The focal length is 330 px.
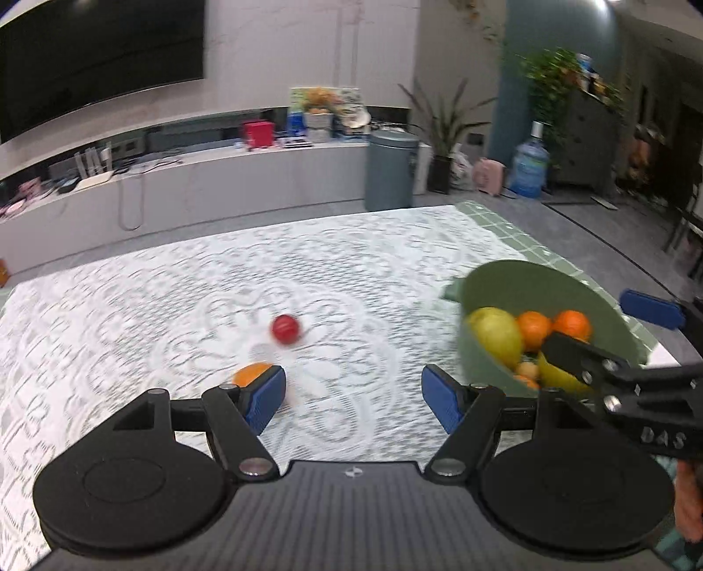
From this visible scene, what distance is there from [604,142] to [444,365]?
339.3 centimetres

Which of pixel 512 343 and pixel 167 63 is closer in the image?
pixel 512 343

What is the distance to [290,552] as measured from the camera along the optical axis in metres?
0.038

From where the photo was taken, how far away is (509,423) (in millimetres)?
86

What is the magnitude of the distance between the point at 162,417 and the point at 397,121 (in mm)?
2082

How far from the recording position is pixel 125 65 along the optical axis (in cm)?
95.3

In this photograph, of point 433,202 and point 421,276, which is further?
point 433,202

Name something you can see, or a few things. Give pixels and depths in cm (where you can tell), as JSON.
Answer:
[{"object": "white lace cloth", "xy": [175, 298]}, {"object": "small red fruit", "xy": [285, 327], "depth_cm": 31.4}, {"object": "orange", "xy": [251, 373]}, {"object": "green bowl", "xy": [531, 280], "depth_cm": 33.3}]

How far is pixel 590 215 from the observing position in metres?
2.070

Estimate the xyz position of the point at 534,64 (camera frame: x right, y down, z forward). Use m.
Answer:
(1.385, -1.738, 1.745)

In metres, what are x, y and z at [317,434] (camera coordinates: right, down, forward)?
(-0.029, 0.115, 0.248)

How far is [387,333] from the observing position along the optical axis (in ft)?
1.146

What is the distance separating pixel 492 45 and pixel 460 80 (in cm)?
42.8

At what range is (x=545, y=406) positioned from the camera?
79mm

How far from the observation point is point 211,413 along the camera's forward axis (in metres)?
0.083

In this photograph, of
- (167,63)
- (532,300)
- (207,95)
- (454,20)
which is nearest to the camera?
(532,300)

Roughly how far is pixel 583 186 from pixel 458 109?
5.504ft

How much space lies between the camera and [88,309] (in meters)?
0.339
